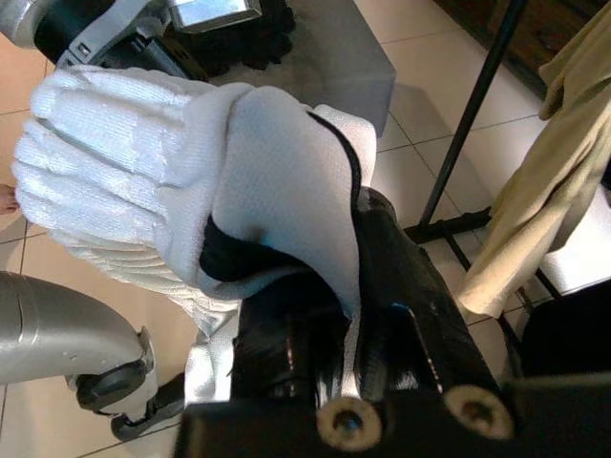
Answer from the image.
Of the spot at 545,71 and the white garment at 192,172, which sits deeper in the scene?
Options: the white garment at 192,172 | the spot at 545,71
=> the spot at 545,71
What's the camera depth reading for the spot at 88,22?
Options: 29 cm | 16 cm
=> 16 cm
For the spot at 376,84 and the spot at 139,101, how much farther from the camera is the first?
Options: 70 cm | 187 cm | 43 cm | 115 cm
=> 70 cm
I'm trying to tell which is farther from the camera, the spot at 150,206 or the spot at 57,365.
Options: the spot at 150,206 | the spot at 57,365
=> the spot at 57,365
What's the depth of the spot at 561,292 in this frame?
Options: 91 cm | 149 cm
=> 91 cm
